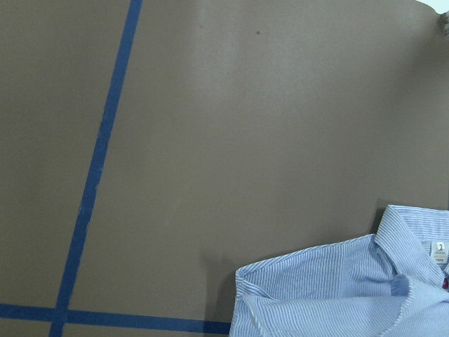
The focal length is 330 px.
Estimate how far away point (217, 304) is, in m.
0.281
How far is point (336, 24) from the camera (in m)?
0.358
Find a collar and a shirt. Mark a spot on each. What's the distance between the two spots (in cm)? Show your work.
Collar: at (405, 226), depth: about 33.6 cm
Shirt: at (373, 284), depth: about 31.8 cm
Offset across the image: about 6.8 cm
Depth offset = 33.6 - 31.8 = 1.8 cm
Straight-line distance = sqrt(offset across the image^2 + depth offset^2) = sqrt(6.8^2 + 1.8^2) = 7.0 cm
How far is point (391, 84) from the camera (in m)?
0.371
